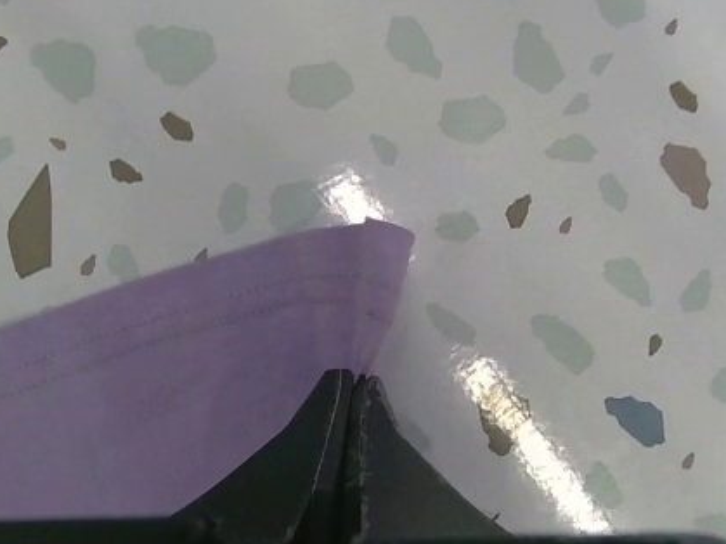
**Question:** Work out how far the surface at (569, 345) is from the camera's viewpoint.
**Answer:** About 7.5 inches

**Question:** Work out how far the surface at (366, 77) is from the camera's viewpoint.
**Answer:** About 7.8 inches

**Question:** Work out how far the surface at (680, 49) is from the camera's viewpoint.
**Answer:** About 7.6 inches

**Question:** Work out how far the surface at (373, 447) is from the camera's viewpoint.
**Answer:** About 3.9 inches

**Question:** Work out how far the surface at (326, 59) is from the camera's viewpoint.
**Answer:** About 7.8 inches

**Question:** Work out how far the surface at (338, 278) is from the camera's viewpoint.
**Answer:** About 7.7 inches

